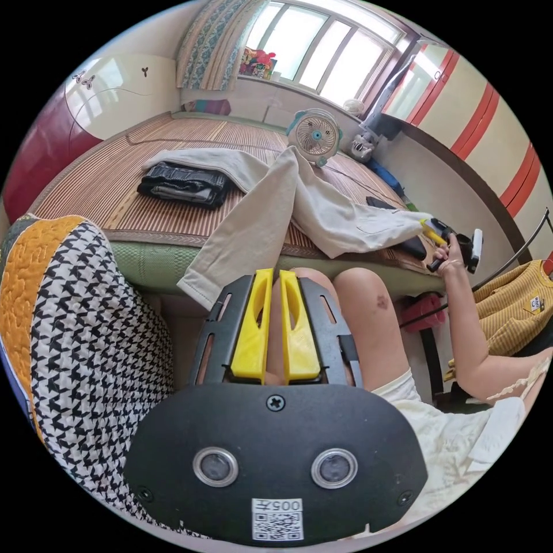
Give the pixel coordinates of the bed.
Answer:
(86, 190)

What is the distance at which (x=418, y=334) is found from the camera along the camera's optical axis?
4.354 feet

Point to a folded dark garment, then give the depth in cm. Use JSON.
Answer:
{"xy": [182, 182], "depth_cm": 33.1}

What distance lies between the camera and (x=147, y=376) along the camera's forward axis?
307mm

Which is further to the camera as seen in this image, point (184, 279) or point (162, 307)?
point (162, 307)

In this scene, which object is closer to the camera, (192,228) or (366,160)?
(192,228)

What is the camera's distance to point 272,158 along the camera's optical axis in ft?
2.25

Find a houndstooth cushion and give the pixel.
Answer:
(98,357)

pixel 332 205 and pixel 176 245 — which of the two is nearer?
pixel 176 245

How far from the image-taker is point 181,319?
667 mm

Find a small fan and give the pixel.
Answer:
(315,134)

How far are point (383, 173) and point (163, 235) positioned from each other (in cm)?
219.3

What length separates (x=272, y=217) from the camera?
1.229 feet

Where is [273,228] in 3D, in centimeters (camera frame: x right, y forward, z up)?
(-1.0, 37.3, 12.2)

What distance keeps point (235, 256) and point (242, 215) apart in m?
0.10

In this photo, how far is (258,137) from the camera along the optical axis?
858 mm

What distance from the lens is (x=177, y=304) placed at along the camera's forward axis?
54.4 centimetres

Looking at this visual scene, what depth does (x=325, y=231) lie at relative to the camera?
434 millimetres

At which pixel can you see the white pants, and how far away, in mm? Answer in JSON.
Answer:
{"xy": [270, 201], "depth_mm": 374}

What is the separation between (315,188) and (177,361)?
891 mm

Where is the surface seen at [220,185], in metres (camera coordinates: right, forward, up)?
(-0.156, 0.379, 0.257)

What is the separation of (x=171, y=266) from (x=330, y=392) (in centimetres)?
36.9
